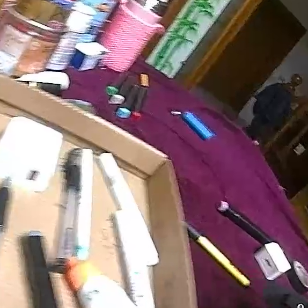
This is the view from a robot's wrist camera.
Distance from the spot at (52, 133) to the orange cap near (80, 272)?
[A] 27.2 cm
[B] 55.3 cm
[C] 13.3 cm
[C]

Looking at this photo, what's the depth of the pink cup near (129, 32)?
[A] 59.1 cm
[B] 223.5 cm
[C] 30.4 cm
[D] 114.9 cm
[A]

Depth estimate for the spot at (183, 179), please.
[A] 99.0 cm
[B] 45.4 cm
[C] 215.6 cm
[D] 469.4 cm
[B]

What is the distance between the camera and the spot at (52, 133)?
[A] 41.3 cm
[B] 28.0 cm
[B]

